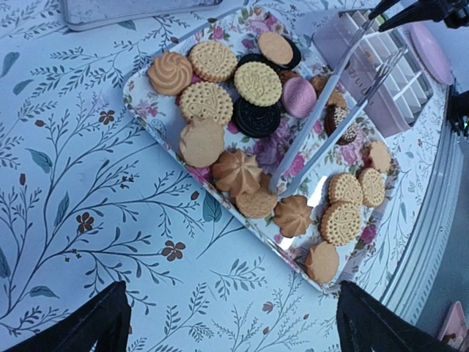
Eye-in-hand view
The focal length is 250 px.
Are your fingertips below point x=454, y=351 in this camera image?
No.

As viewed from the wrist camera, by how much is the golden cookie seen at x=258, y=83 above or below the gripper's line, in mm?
Should be 66 mm up.

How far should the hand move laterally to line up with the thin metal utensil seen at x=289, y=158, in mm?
Should be 46 mm to the right.

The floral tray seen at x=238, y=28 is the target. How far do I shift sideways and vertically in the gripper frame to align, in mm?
You'd move 6 mm to the right and 127 mm up.

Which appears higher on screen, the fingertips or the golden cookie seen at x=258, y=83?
In the photo, the golden cookie seen at x=258, y=83 appears higher than the fingertips.

